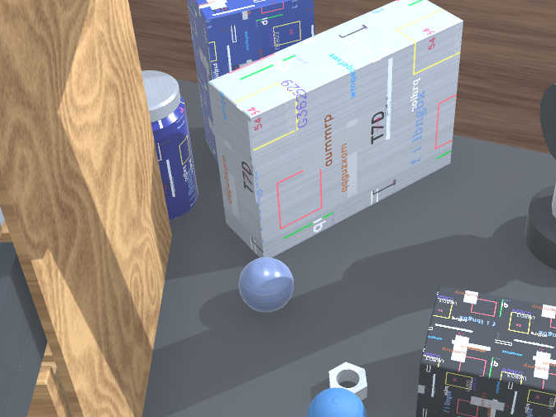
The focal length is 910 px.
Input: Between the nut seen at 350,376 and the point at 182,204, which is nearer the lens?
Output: Of the point at 182,204 and the nut seen at 350,376, the shallower in depth is the nut seen at 350,376.
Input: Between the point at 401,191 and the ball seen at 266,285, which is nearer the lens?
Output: Of the ball seen at 266,285 and the point at 401,191, the shallower in depth is the ball seen at 266,285.
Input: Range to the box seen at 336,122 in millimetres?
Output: The box seen at 336,122 lies at roughly 714 mm from the camera.
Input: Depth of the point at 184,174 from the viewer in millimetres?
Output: Looking through the camera, the point at 184,174 is about 775 mm away.
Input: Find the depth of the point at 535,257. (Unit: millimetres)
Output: The point at 535,257 is at a depth of 744 mm.
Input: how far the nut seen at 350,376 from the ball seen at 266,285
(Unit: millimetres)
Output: The actual distance between the nut seen at 350,376 and the ball seen at 266,285 is close to 92 mm.
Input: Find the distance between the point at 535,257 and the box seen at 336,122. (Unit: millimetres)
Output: The box seen at 336,122 lies at a distance from the point at 535,257 of about 196 mm.
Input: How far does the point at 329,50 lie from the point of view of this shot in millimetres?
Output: The point at 329,50 appears at a camera distance of 714 mm.
